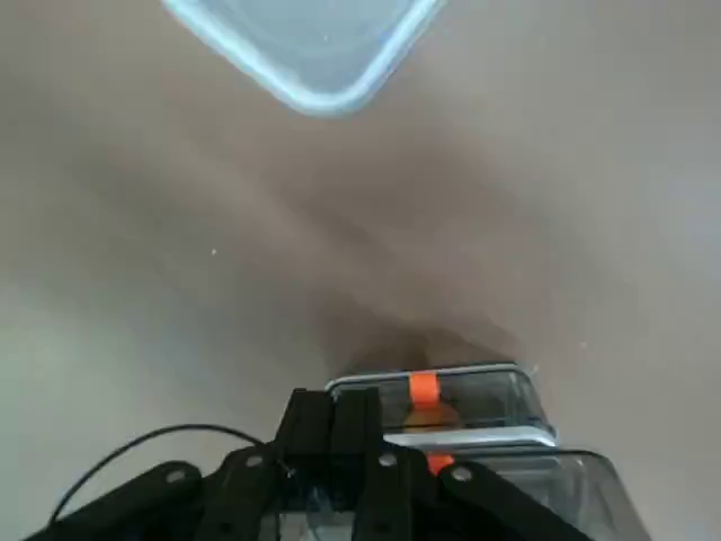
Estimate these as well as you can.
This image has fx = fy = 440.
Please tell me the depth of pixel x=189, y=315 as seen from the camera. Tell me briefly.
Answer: 10.6 inches, roughly.
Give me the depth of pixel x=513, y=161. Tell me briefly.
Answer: Pixel x=513, y=161 sits about 8.2 inches away.
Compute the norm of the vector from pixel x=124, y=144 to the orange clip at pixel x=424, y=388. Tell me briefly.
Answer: It comes to 8.0 inches.
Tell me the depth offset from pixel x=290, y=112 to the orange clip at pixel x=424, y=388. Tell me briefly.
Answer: By about 1.5 inches.
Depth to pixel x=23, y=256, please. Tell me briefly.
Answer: Somewhere near 10.1 inches.
